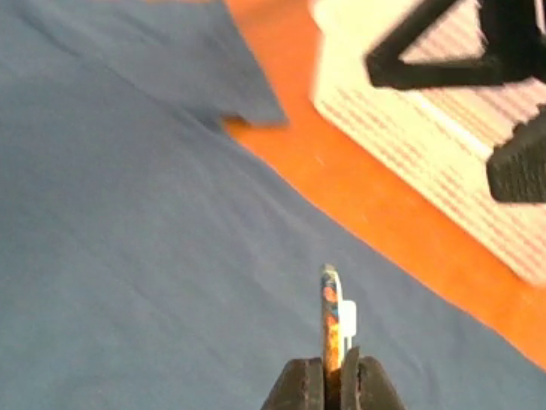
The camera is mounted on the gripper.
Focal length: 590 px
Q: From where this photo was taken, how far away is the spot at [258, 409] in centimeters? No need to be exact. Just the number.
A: 37
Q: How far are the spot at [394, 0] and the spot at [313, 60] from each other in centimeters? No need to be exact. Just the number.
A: 12
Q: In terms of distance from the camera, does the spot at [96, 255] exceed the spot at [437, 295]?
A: no
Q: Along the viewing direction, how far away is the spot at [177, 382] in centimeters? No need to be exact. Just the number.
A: 36
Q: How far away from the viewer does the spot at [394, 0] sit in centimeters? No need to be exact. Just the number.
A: 63
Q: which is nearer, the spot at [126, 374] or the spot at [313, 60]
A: spot at [126, 374]
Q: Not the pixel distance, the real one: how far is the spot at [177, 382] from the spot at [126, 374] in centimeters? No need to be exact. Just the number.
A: 3
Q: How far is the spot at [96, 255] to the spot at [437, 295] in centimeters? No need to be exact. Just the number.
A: 27
